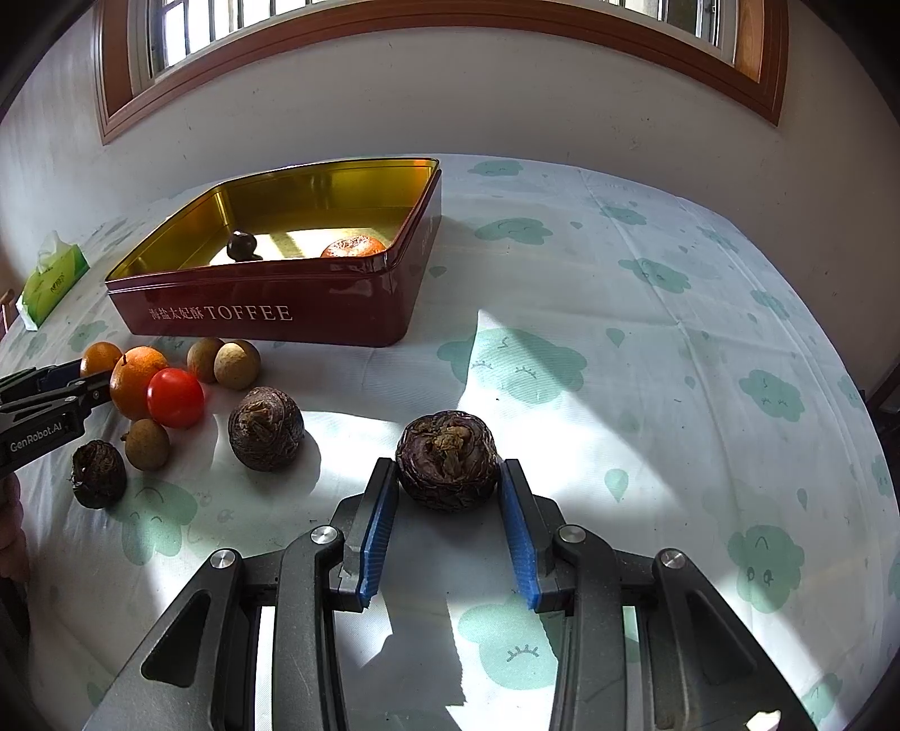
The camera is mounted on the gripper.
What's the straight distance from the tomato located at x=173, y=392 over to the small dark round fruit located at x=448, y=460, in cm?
13.0
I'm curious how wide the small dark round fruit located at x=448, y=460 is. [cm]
3.3
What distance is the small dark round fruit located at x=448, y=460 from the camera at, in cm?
10.6
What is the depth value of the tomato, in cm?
12.3
